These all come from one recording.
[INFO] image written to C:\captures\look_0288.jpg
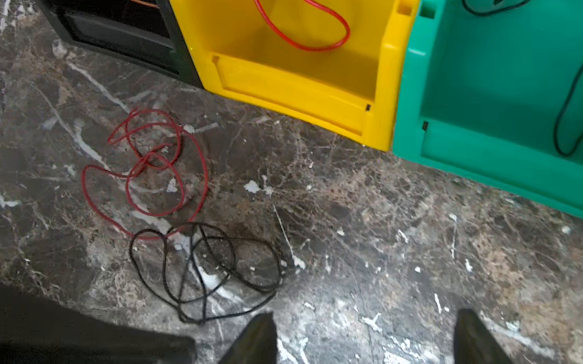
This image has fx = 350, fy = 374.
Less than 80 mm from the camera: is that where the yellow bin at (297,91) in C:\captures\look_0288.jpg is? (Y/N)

N.

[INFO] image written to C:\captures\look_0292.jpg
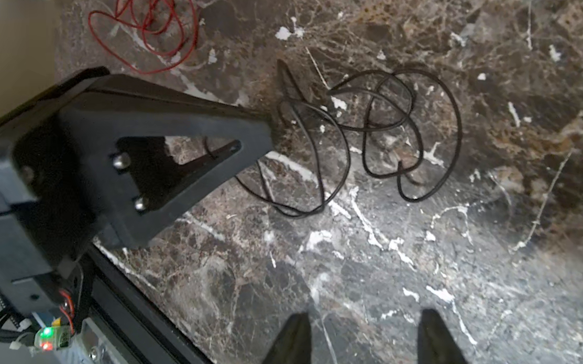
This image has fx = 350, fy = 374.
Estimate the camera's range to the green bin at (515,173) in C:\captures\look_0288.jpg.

149 mm.

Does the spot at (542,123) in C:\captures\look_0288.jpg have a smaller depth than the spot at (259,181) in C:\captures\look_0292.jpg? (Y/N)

Y.

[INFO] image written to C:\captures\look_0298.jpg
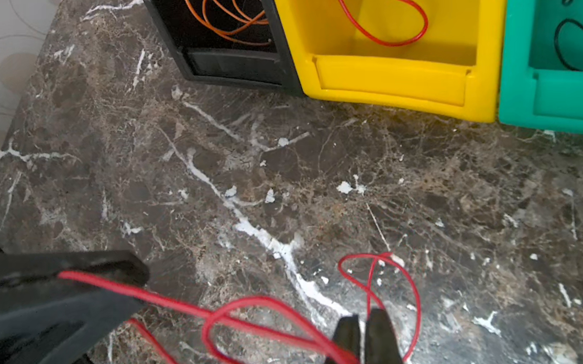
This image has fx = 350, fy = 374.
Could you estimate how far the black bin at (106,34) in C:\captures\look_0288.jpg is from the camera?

246 mm.

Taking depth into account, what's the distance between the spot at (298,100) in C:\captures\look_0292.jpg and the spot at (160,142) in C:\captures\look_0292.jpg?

74 mm.

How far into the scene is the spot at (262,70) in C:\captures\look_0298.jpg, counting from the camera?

246 mm.

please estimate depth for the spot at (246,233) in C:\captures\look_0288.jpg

254 mm.

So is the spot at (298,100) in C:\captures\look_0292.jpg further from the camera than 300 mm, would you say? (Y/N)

N.

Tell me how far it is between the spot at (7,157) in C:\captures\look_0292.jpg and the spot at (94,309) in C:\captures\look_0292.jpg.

281 mm.

